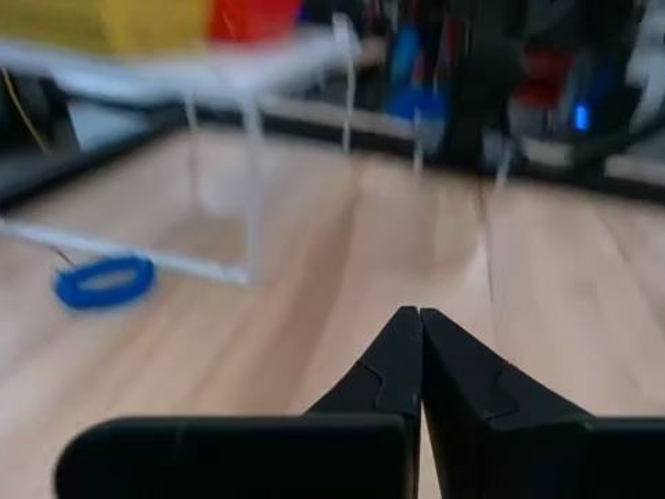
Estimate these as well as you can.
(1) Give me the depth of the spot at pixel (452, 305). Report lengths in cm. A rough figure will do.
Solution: about 32 cm
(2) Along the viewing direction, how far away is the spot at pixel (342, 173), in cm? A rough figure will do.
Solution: about 53 cm
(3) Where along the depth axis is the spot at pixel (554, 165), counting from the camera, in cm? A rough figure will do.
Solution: about 55 cm
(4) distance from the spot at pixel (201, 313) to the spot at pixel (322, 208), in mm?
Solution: about 183 mm
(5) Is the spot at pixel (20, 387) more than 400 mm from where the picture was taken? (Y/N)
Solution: N
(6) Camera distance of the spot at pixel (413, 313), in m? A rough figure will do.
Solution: about 0.10 m
